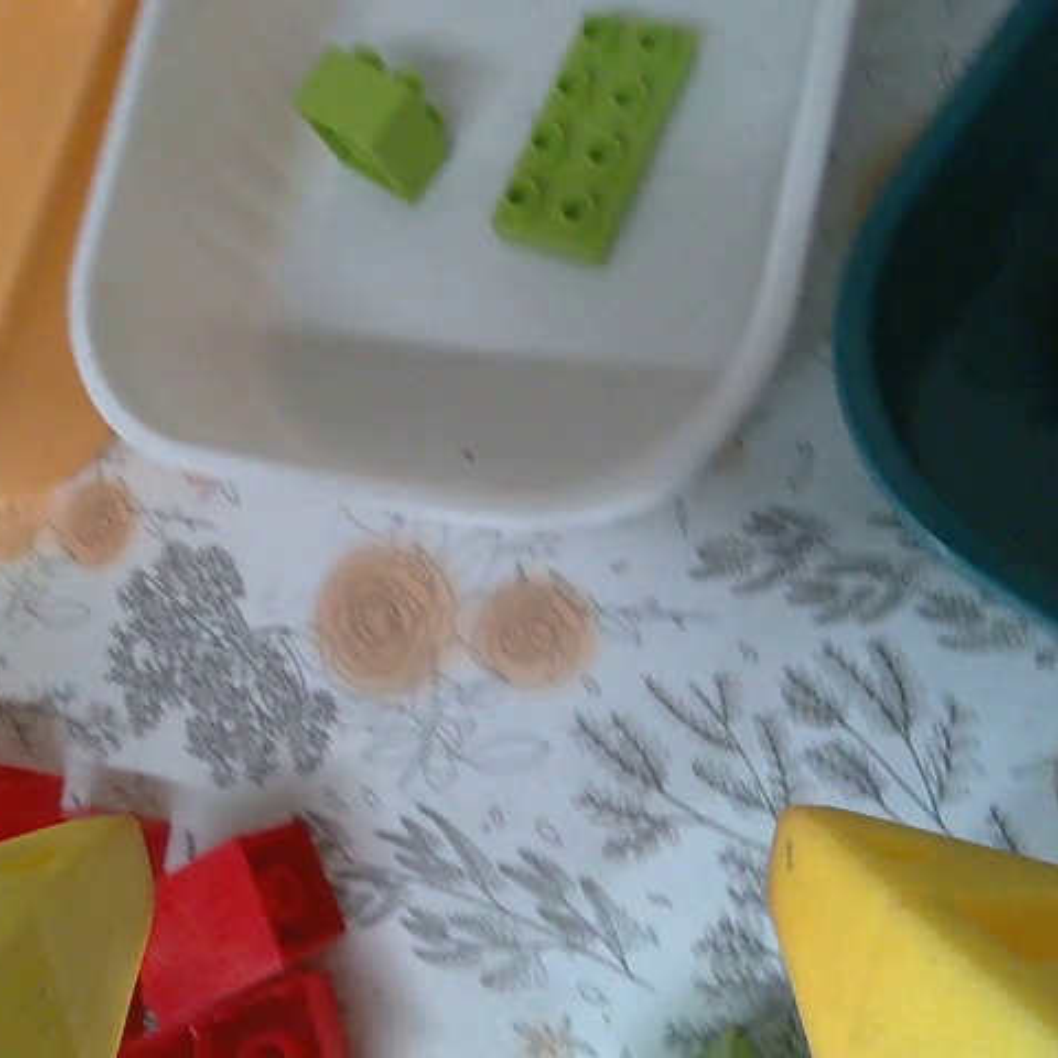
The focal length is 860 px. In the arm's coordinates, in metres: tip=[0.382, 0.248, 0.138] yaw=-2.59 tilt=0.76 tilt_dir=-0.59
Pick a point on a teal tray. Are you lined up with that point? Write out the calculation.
Teal tray: at (995, 408)
Where the gripper would land if it went straight down: (641, 789)
Error right in the image ≈ 0.083 m
Error up in the image ≈ 0.079 m
Image right, in the arm's axes = (cos(yaw), sin(yaw)) = (cos(-2.59), sin(-2.59)) = (-0.852, -0.524)
Image up, in the arm's axes = (-sin(yaw), cos(yaw)) = (0.524, -0.852)
Move = error right * image right + error up * image up = 0.083 * (-0.852, -0.524) + 0.079 * (0.524, -0.852) = (-0.029, -0.111) m
Target = tip + move = (0.382, 0.248) + (-0.029, -0.111) = (0.353, 0.137) m
Length of the move = sqrt((-0.029)^2 + (-0.111)^2) = 0.115 m
Lined up (within 0.02 m)? 0.115 >= 0.02, so no
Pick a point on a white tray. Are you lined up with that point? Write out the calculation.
White tray: at (283, 318)
Where the gripper would land if it went straight down: (641, 789)
Error right in the image ≈ -0.095 m
Error up in the image ≈ 0.134 m
Image right, in the arm's axes = (cos(yaw), sin(yaw)) = (cos(-2.59), sin(-2.59)) = (-0.852, -0.524)
Image up, in the arm's axes = (-sin(yaw), cos(yaw)) = (0.524, -0.852)
Move = error right * image right + error up * image up = -0.095 * (-0.852, -0.524) + 0.134 * (0.524, -0.852) = (0.151, -0.064) m
Target = tip + move = (0.382, 0.248) + (0.151, -0.064) = (0.533, 0.184) m
Length of the move = sqrt(0.151^2 + (-0.064)^2) = 0.164 m
Lined up (within 0.02 m)? 0.164 >= 0.02, so no
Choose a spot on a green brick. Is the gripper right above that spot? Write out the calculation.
Green brick: at (627, 67)
Where the gripper would land if it went straight down: (641, 789)
Error right in the image ≈ 0.012 m
Error up in the image ≈ 0.179 m
Image right, in the arm's axes = (cos(yaw), sin(yaw)) = (cos(-2.59), sin(-2.59)) = (-0.852, -0.524)
Image up, in the arm's axes = (-sin(yaw), cos(yaw)) = (0.524, -0.852)
Move = error right * image right + error up * image up = 0.012 * (-0.852, -0.524) + 0.179 * (0.524, -0.852) = (0.084, -0.159) m
Target = tip + move = (0.382, 0.248) + (0.084, -0.159) = (0.466, 0.089) m
Length of the move = sqrt(0.084^2 + (-0.159)^2) = 0.180 m
Lined up (within 0.02 m)? 0.180 >= 0.02, so no
